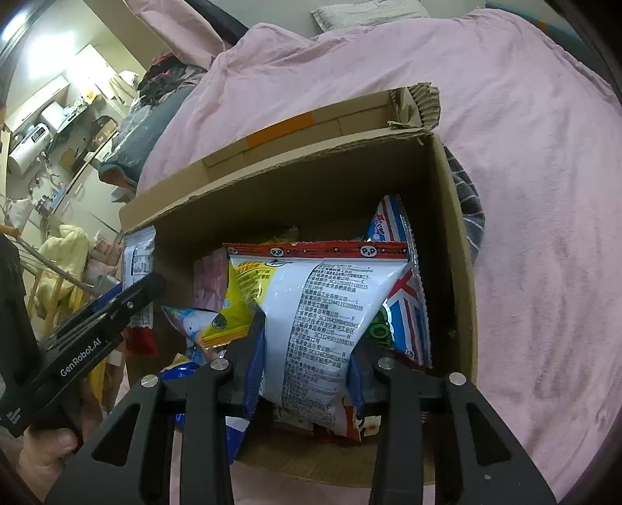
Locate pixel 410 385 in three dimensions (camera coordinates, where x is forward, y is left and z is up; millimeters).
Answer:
(63, -35, -41)

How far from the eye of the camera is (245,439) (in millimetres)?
139

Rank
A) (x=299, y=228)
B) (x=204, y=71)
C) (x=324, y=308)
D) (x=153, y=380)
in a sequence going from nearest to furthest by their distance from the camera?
(x=153, y=380) < (x=324, y=308) < (x=299, y=228) < (x=204, y=71)

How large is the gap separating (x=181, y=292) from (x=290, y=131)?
241 millimetres

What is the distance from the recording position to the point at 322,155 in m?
0.116

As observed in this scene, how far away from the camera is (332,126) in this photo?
0.257 metres

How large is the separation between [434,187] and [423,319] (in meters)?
0.073

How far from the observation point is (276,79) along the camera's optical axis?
578 mm

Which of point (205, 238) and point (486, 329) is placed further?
point (205, 238)

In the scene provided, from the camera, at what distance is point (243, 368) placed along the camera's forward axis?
7.7cm

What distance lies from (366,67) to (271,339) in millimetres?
646

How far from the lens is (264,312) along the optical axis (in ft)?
0.379

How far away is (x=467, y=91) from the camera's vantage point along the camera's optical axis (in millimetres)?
263

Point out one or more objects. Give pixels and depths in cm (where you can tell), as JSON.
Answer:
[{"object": "pink blanket", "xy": [524, 155]}, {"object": "white chip bag", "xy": [322, 306], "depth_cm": 10.4}, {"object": "box", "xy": [458, 249], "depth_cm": 8.8}, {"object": "bar pack", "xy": [138, 269], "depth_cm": 15.7}]

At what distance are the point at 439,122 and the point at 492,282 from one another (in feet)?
0.810

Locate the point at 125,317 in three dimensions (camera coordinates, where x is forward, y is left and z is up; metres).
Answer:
(0.119, 0.112, -0.038)

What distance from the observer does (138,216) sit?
222 mm

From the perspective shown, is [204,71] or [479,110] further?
[204,71]
